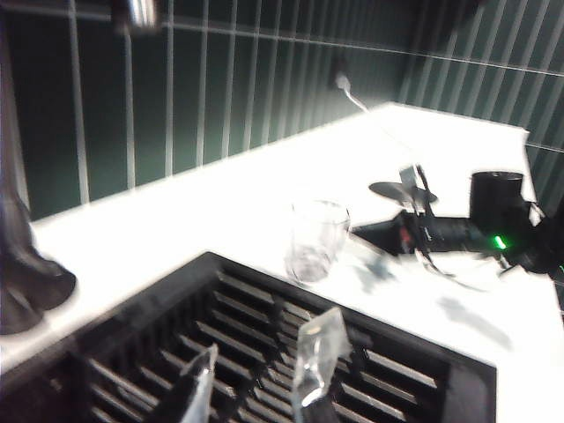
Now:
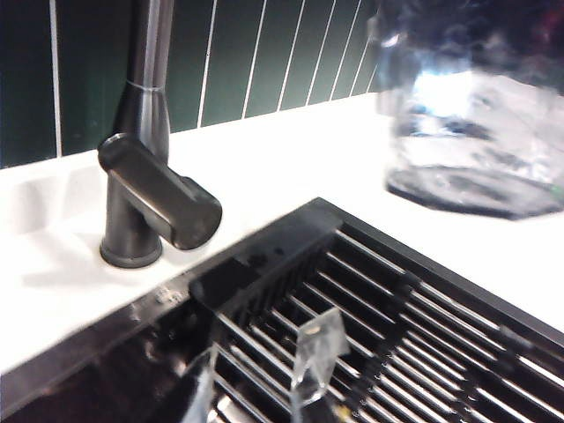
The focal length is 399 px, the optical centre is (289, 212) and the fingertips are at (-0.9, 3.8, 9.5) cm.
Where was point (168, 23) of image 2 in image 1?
[13, 149]
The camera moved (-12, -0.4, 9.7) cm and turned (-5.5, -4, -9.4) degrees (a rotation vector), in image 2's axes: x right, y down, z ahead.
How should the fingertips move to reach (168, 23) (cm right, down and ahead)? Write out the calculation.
In image 1: (13, 149)
Lens distortion: small
Without the rotation = (13, 149) rotated by (5.5, 4, 9.4) degrees = (63, 71)
Parallax in x = 63 - 168 = -105 px
Pixels from centre = 63 - 289 = -226 px
Depth = (focal length * move right - pixels from centre * move ahead) / parallax = (399 * (-12) - (-226) * 9.7) / (-105) = (-4788 - (-2192.2)) / (-105) = -2595.8 / (-105) = 24.7 cm
Right of the camera = (x - centre x) * depth / focal length = (168 - 289) * 24.7 / 399 = -7.5 cm
Down from the camera = (y - centre y) * depth / focal length = (23 - 212) * 24.7 / 399 = -11.7 cm
From the fingertips = (right, down, depth) - fingertips = (-7.5, -11.7, 24.7) - (-0.9, 3.8, 9.5) = (-6.6, -15.5, 15.2) cm
Between the fingers? no
